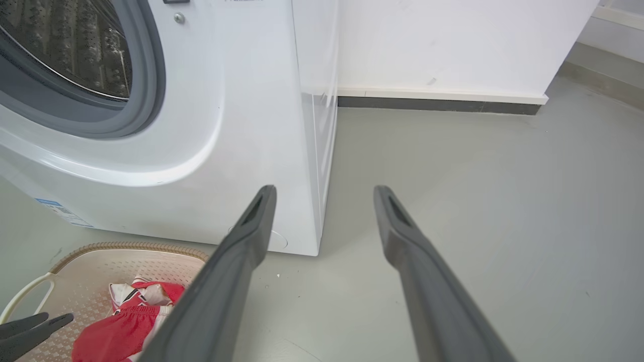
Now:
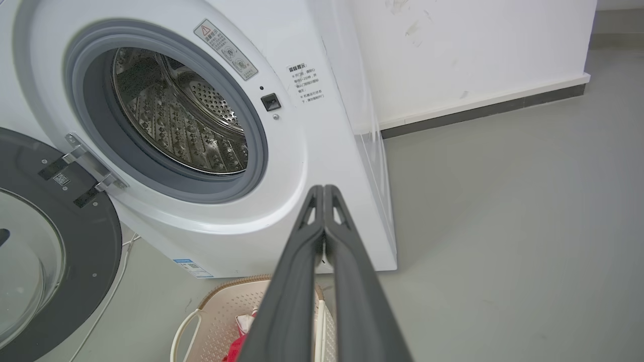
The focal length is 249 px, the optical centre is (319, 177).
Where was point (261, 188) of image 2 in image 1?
[155, 131]
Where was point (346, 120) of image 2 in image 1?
[291, 57]
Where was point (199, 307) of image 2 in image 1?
[53, 271]
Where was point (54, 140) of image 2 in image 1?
out of view
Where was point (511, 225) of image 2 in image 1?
[441, 229]
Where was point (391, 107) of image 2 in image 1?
[354, 72]
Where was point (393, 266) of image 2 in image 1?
[314, 252]
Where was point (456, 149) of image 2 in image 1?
[407, 137]
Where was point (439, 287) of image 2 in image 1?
[357, 282]
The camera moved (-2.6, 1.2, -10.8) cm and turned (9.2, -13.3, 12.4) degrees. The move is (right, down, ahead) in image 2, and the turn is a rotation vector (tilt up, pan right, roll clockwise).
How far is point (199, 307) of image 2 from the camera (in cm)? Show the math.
Same point in image 1: (53, 271)
Lens distortion: too large to triangulate
Depth ≈ 53.4 cm
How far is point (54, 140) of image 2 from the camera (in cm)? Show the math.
Same point in image 1: out of view, so can't triangulate
Depth ≈ 44.2 cm
